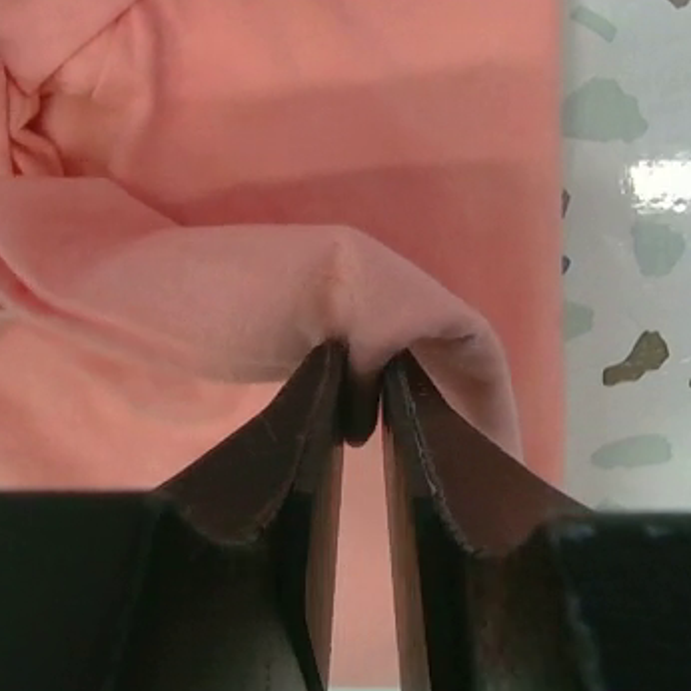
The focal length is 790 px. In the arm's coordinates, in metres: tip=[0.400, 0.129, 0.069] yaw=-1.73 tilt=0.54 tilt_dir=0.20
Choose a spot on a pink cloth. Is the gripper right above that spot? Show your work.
Pink cloth: at (118, 102)
Spot straight below the gripper: (360, 364)
Offset right in the picture ~ -0.069 m
Offset up in the picture ~ 0.041 m
Picture right, in the arm's axes = (cos(yaw), sin(yaw)) = (cos(-1.73), sin(-1.73)) = (-0.159, -0.987)
Picture up, in the arm's axes = (-sin(yaw), cos(yaw)) = (0.987, -0.159)
Move = offset right * picture right + offset up * picture up = -0.069 * (-0.159, -0.987) + 0.041 * (0.987, -0.159) = (0.051, 0.062) m
Goal = tip + move = (0.400, 0.129) + (0.051, 0.062) = (0.451, 0.191) m
Distance to move = sqrt(0.051**2 + 0.062**2) = 0.080 m
Lined up (within 0.02 m)? 0.080 >= 0.02, so no
